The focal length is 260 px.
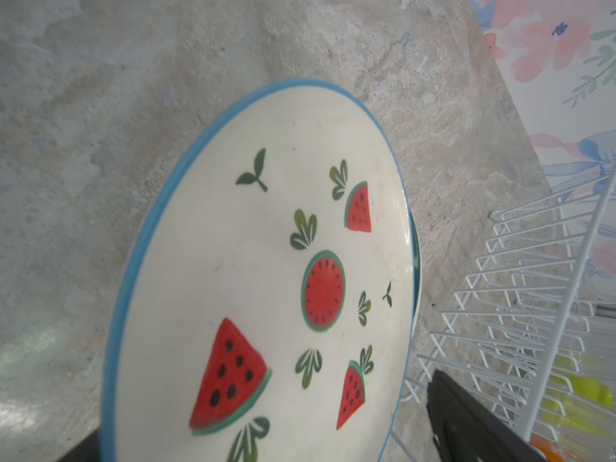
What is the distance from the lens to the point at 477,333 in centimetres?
33.4

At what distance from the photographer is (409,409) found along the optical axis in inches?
10.28

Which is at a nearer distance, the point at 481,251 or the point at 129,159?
the point at 129,159

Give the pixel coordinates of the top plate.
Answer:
(259, 280)

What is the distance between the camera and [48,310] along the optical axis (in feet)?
0.382

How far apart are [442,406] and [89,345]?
158 mm

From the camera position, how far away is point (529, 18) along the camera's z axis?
318mm

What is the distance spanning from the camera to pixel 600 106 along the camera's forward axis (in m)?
0.359

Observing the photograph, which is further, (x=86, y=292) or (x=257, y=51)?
(x=257, y=51)

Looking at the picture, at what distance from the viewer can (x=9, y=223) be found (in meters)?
0.110

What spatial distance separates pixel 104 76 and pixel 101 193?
0.178 ft

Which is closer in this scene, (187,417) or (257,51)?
(187,417)

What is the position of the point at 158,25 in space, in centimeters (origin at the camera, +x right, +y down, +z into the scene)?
(-8.1, -10.4, 14.1)

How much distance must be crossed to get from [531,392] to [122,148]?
0.824ft

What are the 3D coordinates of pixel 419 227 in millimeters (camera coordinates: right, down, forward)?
(113, -3, 266)

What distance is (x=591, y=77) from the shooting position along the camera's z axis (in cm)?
33.8

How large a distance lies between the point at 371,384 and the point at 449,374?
0.176 m

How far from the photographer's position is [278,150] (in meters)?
0.112
